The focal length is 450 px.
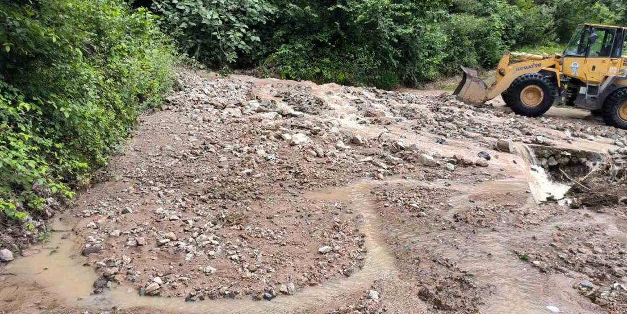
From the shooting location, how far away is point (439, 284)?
3.98 meters

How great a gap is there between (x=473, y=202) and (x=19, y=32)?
17.5 feet

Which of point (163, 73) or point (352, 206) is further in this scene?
point (163, 73)

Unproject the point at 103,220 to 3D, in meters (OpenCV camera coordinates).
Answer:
(-2.17, 0.66, 4.71)

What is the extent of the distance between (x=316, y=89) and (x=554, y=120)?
18.5ft

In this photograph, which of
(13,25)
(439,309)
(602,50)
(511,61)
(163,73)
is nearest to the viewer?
(439,309)

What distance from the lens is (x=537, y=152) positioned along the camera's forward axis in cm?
786

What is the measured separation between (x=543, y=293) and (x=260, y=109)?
5.92 metres

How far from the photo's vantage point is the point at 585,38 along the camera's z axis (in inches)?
391

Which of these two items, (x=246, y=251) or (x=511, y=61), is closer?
(x=246, y=251)

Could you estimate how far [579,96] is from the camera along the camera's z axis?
10.3 meters

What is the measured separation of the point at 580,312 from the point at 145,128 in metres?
6.15

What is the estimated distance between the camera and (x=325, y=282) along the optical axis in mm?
3973

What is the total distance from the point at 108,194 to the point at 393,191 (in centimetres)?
347

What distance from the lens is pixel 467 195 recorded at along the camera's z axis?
234 inches

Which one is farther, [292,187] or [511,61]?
[511,61]

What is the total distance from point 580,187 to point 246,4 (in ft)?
31.4

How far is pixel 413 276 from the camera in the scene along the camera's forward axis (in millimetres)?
4117

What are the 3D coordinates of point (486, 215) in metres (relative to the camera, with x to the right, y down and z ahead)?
(2.09, 0.71, 5.39)

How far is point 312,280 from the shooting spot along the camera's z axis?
397 centimetres

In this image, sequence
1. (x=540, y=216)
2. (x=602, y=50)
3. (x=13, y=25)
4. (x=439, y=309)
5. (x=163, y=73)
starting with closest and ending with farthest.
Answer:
1. (x=439, y=309)
2. (x=13, y=25)
3. (x=540, y=216)
4. (x=163, y=73)
5. (x=602, y=50)

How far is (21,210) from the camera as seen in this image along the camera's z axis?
14.2 ft

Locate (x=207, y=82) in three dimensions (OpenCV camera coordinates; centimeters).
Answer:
(-234, -164, 1000)
